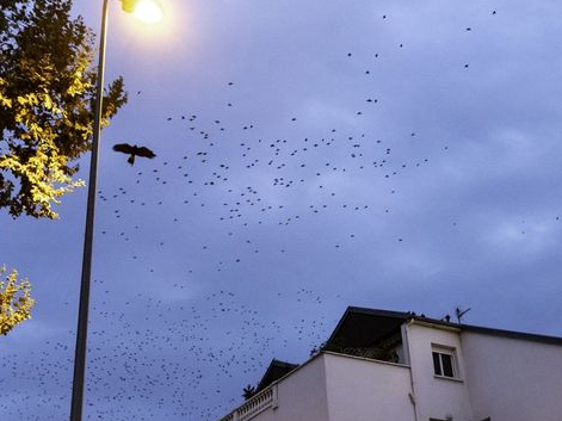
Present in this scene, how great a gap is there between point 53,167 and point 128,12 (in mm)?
4360

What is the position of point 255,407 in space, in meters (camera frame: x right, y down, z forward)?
(-0.96, 7.56, 31.06)

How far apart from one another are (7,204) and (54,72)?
2901mm

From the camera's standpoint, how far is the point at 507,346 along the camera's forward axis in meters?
29.6

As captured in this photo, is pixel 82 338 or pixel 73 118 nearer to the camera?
pixel 82 338

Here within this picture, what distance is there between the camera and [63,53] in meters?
16.9

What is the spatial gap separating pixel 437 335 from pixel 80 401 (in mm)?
21678

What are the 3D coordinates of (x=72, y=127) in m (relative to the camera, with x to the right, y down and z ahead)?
(-4.44, -1.78, 17.28)

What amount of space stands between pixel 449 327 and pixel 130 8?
21.2 meters

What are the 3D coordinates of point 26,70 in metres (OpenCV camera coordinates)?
(-4.99, -2.74, 15.97)

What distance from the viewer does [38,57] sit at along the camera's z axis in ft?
53.3

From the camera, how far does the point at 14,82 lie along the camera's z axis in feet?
52.0

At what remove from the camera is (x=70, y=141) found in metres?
17.4

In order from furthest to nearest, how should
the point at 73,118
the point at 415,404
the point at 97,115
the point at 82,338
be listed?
1. the point at 415,404
2. the point at 73,118
3. the point at 97,115
4. the point at 82,338

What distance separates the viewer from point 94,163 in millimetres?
13800

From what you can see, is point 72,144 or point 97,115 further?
point 72,144

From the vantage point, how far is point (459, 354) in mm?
31407

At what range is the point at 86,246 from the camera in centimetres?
1303

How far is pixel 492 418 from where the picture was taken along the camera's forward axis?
29.4 meters

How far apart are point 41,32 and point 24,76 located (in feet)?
4.04

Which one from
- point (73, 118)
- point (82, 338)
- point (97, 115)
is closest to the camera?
point (82, 338)

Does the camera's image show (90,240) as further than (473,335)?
No

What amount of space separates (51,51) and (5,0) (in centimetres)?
131
